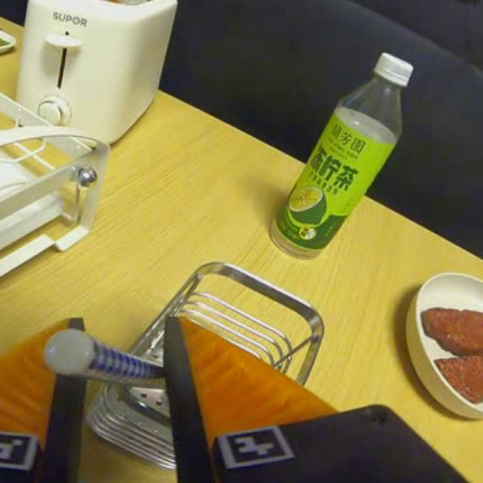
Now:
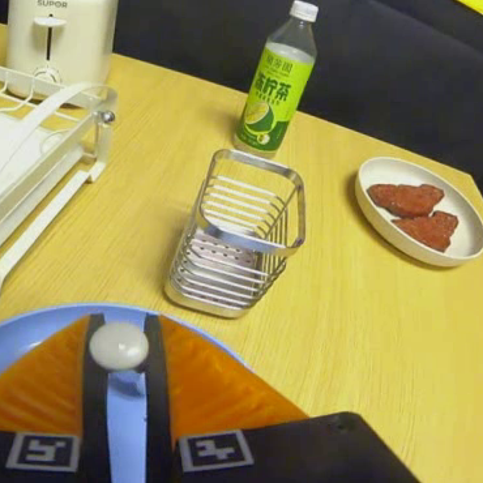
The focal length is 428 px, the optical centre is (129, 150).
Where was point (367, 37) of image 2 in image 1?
[465, 114]
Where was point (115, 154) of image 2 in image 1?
[107, 220]
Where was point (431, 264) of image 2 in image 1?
[460, 415]
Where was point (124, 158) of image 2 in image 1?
[118, 227]
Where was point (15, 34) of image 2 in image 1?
[26, 51]
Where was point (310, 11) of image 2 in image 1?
[401, 71]
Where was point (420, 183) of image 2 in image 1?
out of view
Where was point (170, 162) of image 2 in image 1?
[172, 243]
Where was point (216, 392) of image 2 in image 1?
on the gripper
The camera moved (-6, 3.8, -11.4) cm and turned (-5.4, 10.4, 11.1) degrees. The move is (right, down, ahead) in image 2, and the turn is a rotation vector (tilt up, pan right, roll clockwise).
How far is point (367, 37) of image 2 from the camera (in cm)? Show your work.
Match in image 1: (465, 114)
Lens distortion: too large to triangulate
Depth by eye ≈ 64.5 cm
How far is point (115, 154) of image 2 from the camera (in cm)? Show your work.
Match in image 1: (107, 220)
Lens distortion: too large to triangulate
Depth by eye ≈ 46.9 cm
